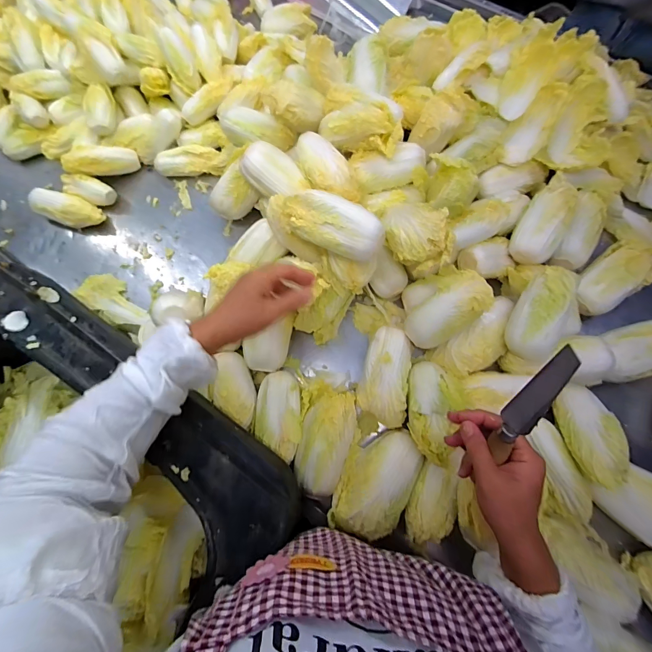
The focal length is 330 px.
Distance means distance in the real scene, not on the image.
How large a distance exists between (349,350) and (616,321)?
1.406 ft

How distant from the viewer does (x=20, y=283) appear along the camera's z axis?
0.464 m

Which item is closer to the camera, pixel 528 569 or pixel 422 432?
pixel 528 569

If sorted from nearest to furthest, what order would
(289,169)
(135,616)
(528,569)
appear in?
(528,569)
(135,616)
(289,169)

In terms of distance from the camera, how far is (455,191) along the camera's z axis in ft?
1.530

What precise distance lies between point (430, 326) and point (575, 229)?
0.285 metres

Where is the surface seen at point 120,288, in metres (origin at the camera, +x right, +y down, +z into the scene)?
(-0.364, -0.069, 0.602)

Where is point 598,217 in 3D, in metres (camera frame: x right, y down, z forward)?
(0.433, -0.172, 0.490)

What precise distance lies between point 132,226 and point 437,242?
0.565 m

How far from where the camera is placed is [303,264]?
1.516 feet

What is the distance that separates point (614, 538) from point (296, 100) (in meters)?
0.790

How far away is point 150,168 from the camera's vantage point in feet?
2.189

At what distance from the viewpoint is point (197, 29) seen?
601mm

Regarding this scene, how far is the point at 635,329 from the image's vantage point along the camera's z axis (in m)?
0.451

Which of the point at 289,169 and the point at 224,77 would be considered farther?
the point at 224,77

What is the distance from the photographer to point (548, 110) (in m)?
0.499

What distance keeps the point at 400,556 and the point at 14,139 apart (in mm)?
963

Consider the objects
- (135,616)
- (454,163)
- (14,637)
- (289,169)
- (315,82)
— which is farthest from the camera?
(315,82)

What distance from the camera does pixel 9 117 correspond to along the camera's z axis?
2.153 feet

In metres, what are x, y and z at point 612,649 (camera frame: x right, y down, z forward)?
(0.326, 0.364, 0.381)

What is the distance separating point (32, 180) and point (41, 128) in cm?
10.4

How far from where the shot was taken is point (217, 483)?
378mm

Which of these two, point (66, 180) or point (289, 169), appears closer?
point (289, 169)
